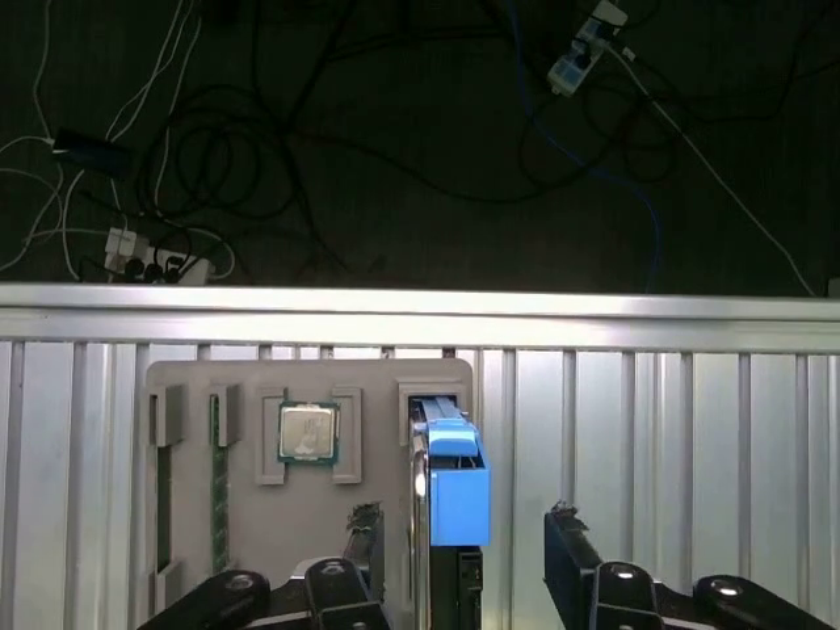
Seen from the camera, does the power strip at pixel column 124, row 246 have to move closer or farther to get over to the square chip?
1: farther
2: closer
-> 2
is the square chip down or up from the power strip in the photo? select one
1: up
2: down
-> 2
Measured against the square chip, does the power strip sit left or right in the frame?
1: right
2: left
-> 2
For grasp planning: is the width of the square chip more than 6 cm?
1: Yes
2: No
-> 2
